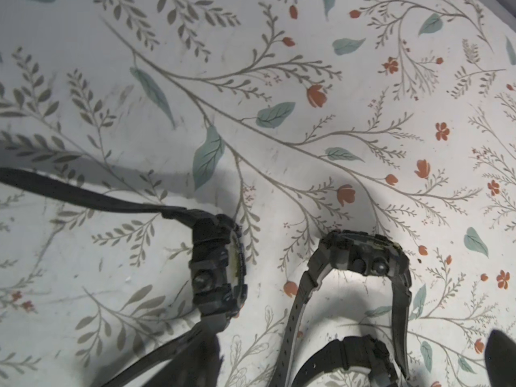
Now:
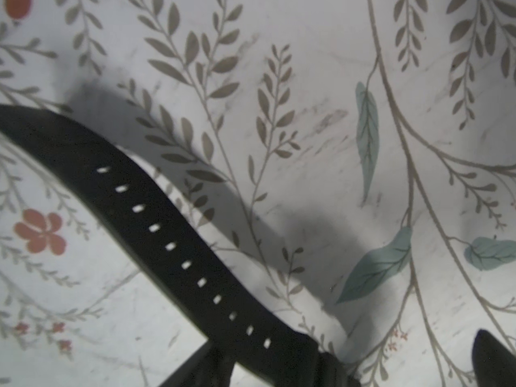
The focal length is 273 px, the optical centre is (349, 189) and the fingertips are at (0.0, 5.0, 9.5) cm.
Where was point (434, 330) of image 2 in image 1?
[270, 175]
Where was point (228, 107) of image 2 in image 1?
[59, 116]
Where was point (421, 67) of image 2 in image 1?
[162, 43]
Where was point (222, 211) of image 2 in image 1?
[88, 173]
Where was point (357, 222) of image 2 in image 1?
[178, 139]
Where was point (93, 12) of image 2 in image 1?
out of view
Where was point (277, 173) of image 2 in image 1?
[110, 136]
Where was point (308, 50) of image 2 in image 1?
[89, 66]
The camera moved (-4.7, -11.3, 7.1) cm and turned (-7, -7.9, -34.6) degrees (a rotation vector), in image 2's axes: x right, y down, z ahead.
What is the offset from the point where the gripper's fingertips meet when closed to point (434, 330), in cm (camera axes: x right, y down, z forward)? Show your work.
Same point in image 1: (270, 175)
Lens distortion: small
Corrected for the turn = (270, 175) rotated by (7, 7.9, 34.6) degrees = (337, 112)
Disparity in y = 112 - 330 = -218 px
Pixels from centre = 112 - 189 = -77 px
Depth = (focal length × move down - pixels from centre × move ahead) / disparity = (273 × (-11.3) - (-77) × 7.1) / (-218) = (-3084.9 - (-546.7)) / (-218) = -2538.2 / (-218) = 11.6 cm
Right of the camera ≈ 3.6 cm
Down from the camera ≈ 5.6 cm
Offset = (right, down, depth) - fingertips = (3.6, 5.6, 11.6) - (0.0, 5.0, 9.5) = (3.6, 0.6, 2.1) cm
Between the fingers? no
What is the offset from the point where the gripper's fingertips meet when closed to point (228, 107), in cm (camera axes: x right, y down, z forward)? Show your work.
Same point in image 1: (59, 116)
Lens distortion: small
Corrected for the turn = (59, 116) rotated by (7, 7.9, 34.6) degrees = (204, -47)
Disparity in y = -47 - 107 = -154 px
Pixels from centre = -47 - 189 = -236 px
Depth = (focal length × move down - pixels from centre × move ahead) / disparity = (273 × (-11.3) - (-236) × 7.1) / (-154) = (-3084.9 - (-1675.6)) / (-154) = -1409.3 / (-154) = 9.2 cm
Right of the camera = (x - centre x) × depth / focal length = (228 - 349) × 9.2 / 273 = -4.1 cm
Down from the camera = (y - centre y) × depth / focal length = (107 - 189) × 9.2 / 273 = -2.8 cm
Offset = (right, down, depth) - fingertips = (-4.1, -2.8, 9.2) - (0.0, 5.0, 9.5) = (-4.1, -7.8, -0.3) cm
Between the fingers? no
